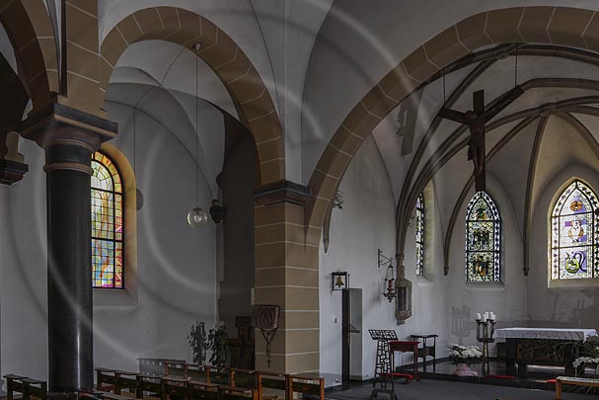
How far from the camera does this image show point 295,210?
938 centimetres

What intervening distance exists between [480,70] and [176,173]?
6.14m

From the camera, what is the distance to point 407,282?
14149 mm

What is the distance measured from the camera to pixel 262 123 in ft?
29.7

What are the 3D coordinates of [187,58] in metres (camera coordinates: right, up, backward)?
(-1.86, 2.33, -9.62)

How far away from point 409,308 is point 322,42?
7438 millimetres

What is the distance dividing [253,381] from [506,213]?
39.0 ft

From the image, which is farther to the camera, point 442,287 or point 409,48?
point 442,287

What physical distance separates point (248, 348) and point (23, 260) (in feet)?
15.0

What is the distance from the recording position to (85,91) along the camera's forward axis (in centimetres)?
561

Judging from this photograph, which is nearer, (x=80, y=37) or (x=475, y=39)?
(x=80, y=37)

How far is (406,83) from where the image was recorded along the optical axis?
864 centimetres

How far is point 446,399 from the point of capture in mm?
9968

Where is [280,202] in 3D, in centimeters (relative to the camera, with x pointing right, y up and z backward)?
(-31, -4, -921)

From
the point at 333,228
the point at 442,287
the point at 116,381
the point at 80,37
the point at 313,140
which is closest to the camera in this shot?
the point at 80,37

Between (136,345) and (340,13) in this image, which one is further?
(136,345)

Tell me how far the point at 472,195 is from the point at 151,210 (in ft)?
31.3

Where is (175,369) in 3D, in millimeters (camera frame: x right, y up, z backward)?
(-1868, -2544, -8775)

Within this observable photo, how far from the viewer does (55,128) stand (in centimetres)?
544

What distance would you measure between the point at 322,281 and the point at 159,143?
164 inches

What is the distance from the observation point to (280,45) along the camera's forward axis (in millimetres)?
8850

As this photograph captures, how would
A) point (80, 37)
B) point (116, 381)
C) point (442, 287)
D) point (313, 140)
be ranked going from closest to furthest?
1. point (80, 37)
2. point (116, 381)
3. point (313, 140)
4. point (442, 287)

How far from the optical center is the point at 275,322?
8.55m
